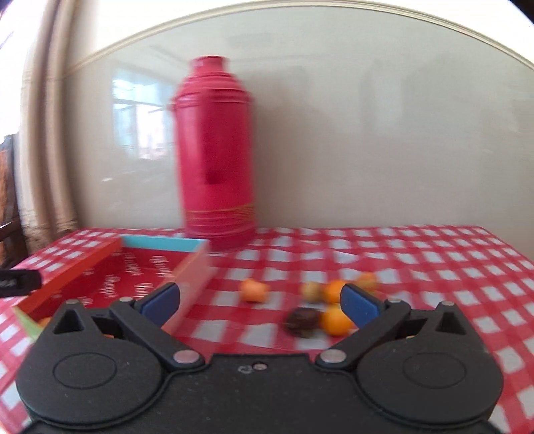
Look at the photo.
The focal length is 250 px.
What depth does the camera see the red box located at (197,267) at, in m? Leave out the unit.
0.305
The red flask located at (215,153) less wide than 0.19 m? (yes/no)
yes
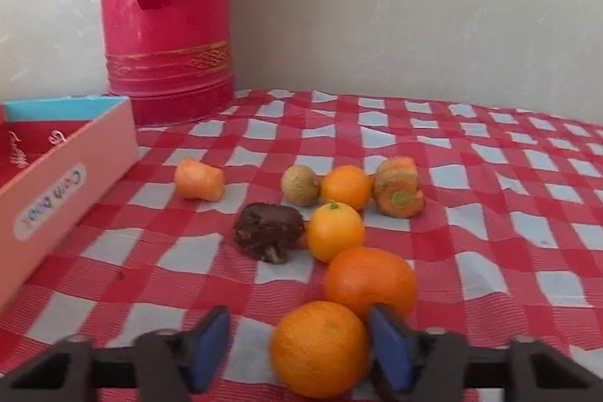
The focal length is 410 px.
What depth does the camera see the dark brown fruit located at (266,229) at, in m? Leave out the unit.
0.209
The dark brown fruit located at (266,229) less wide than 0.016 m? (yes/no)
no
